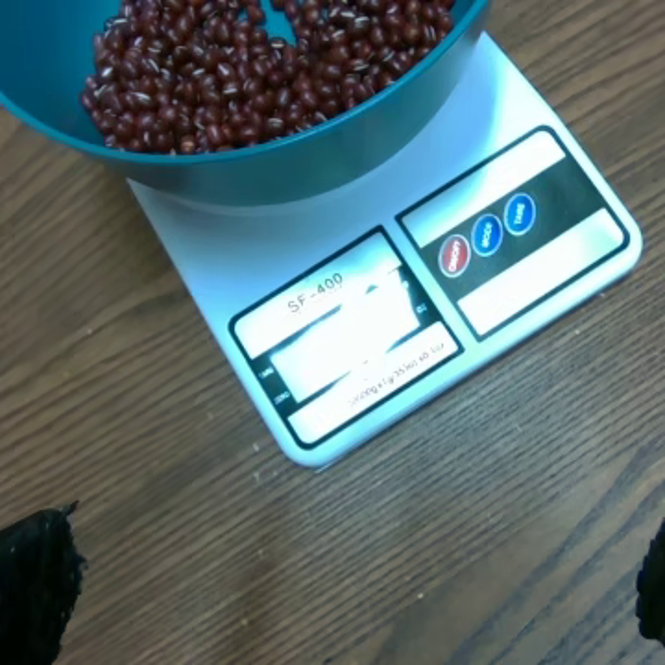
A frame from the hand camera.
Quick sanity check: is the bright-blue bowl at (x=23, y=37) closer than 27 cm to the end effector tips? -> yes
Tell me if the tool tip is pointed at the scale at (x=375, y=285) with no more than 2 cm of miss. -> yes
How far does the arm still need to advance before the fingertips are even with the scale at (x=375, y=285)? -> Around 13.3 cm to go.
